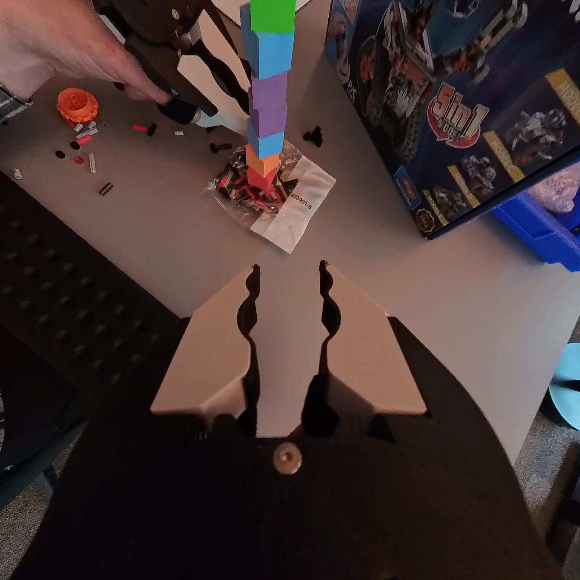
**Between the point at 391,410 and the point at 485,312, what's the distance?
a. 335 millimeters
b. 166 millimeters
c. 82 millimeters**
a

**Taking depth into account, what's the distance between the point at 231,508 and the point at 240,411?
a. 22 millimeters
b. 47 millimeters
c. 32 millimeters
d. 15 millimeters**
c

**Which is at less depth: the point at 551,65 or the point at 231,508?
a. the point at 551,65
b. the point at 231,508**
b

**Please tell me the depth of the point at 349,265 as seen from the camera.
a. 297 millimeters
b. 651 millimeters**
a

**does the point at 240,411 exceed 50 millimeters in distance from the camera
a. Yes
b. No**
a

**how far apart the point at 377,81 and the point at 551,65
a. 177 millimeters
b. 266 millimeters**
a

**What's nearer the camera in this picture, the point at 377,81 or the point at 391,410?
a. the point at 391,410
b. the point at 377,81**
a

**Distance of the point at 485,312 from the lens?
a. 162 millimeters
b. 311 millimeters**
b

